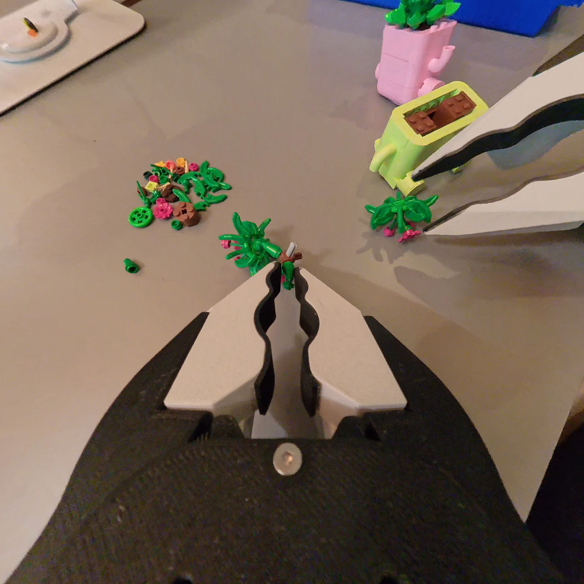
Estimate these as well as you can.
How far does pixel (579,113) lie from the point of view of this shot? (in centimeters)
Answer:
It's 11.9 centimeters away.
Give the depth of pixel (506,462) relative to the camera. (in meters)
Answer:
The camera is 0.133 meters from pixel (506,462).
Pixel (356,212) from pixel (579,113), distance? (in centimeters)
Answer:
About 11.8 centimeters apart.
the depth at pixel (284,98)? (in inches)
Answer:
Roughly 9.6 inches from the viewpoint.
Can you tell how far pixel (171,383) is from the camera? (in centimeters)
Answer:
Depth: 6.9 centimeters.
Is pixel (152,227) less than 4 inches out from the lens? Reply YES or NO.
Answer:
NO
